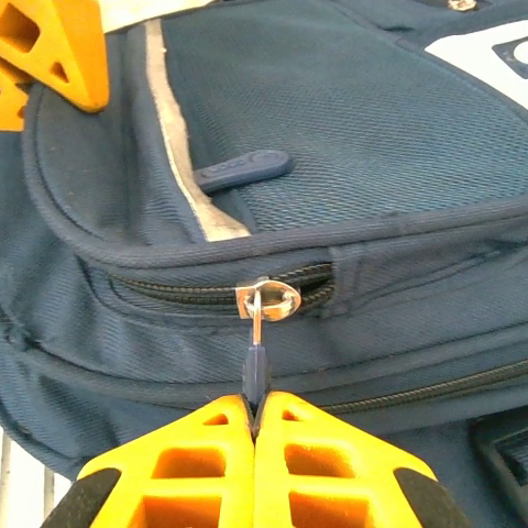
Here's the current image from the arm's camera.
* **the zip track near (180, 294) lateral offset from jaws:** left: 0.019 meters
* **up-down alignment to the silver slider near (266, 298), tool frame:** up: 0.019 meters
* **lateral correction for the silver slider near (266, 298):** right: 0.002 meters
